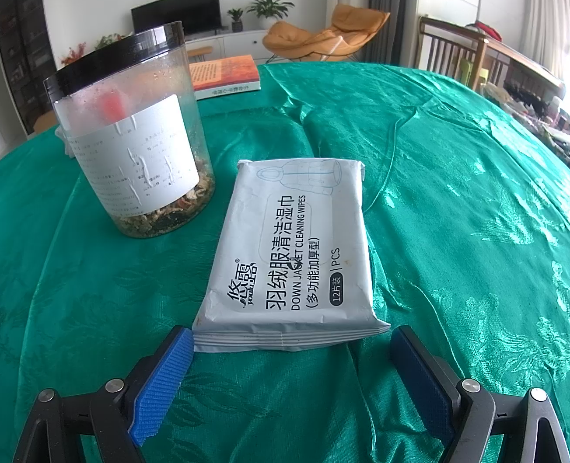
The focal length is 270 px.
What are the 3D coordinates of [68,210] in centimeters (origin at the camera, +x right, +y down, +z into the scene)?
(-19.2, -2.4, 18.4)

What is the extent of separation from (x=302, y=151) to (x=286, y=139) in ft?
0.084

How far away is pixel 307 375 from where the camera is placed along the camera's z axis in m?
0.099

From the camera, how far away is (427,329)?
108 millimetres

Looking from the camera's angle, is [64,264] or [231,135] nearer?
[64,264]

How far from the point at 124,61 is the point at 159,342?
0.425 ft

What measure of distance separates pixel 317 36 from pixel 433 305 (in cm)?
183.8

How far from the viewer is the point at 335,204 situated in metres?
0.136

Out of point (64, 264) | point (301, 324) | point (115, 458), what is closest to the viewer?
point (115, 458)

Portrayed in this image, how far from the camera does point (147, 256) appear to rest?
5.71 inches

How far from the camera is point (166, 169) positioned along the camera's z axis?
0.132 metres

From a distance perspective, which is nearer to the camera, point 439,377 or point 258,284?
point 439,377

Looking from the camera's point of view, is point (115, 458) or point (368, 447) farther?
point (368, 447)

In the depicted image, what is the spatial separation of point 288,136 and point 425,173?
0.118 metres

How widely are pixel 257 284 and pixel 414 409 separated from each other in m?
0.086

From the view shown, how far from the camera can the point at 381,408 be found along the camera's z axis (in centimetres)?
8.7

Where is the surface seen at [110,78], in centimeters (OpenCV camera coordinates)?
(-7.6, -6.9, 8.6)

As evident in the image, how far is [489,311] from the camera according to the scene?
11.1 cm

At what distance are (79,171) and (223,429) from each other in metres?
0.291

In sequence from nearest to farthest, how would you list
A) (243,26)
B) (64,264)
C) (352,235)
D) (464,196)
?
(352,235) → (64,264) → (464,196) → (243,26)

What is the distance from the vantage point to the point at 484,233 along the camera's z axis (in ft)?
0.492

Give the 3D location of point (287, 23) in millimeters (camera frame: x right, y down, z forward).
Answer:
(10, -1667, 1685)

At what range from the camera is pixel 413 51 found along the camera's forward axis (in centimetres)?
175.8
